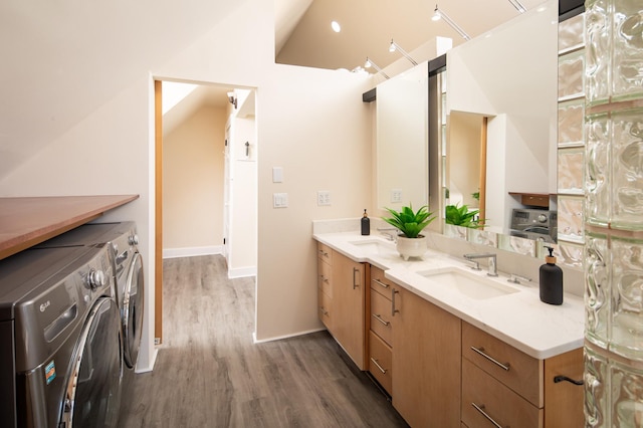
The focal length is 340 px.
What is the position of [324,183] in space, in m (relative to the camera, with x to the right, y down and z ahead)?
(0.02, -0.25, 2.70)

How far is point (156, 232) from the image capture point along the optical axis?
244 centimetres

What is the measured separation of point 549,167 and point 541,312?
2.06 ft

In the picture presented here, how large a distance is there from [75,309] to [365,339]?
152cm

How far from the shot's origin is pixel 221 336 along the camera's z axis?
2.68 m

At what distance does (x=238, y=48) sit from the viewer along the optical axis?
2.34 meters

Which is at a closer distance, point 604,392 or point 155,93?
point 604,392

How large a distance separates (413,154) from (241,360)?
6.04ft

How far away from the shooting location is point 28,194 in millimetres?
1932

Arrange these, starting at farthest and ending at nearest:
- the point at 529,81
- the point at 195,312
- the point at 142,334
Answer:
the point at 195,312, the point at 142,334, the point at 529,81

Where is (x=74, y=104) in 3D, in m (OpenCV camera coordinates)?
(-1.34, -0.59, 1.83)

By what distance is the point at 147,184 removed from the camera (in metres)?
2.14

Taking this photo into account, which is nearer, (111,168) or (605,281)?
(605,281)

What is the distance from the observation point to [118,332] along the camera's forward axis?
124 cm

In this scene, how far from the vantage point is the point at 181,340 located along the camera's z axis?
260 cm

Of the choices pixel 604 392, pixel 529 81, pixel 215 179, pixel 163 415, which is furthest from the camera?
pixel 215 179

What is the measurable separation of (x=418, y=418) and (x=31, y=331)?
1406 mm

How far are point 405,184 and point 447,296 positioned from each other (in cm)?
123

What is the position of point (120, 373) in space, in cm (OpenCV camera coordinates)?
(-75, 59, 125)

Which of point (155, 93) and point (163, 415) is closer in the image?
point (163, 415)

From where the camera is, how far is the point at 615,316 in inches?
20.0

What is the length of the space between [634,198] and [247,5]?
2.51m

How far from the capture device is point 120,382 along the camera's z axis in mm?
1244
